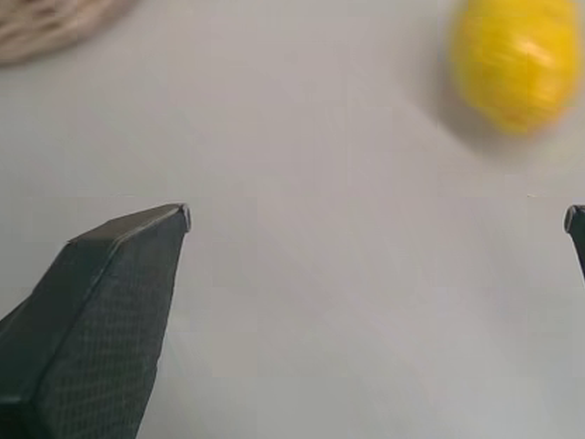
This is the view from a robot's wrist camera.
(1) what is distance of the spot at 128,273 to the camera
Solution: Approximately 7.7 centimetres
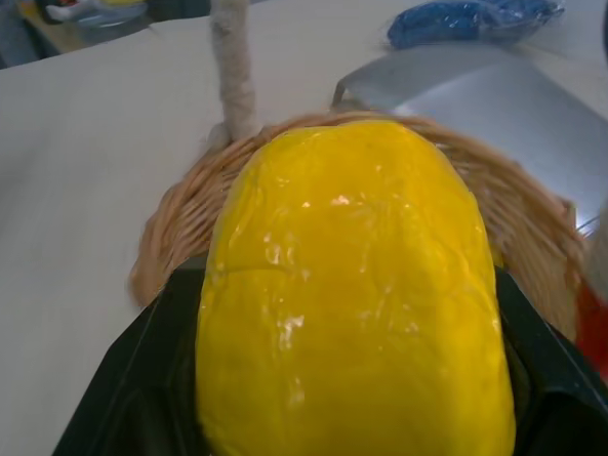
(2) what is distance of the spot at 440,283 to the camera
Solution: Approximately 5.7 centimetres
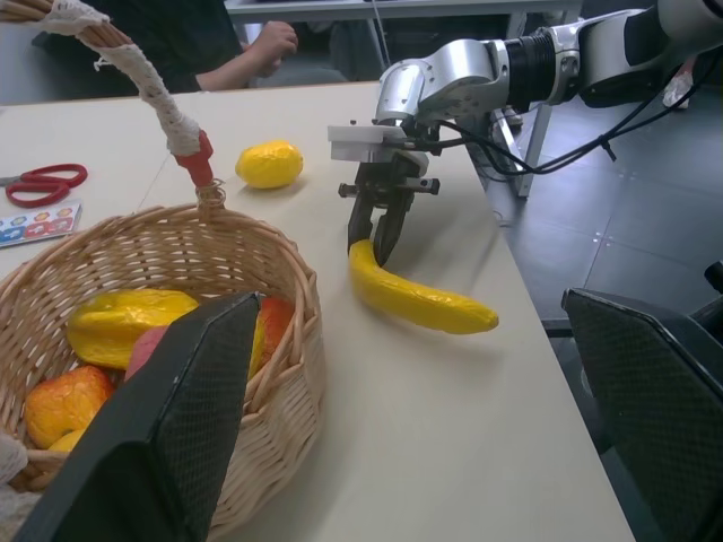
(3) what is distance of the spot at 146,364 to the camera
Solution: Approximately 6.8 centimetres
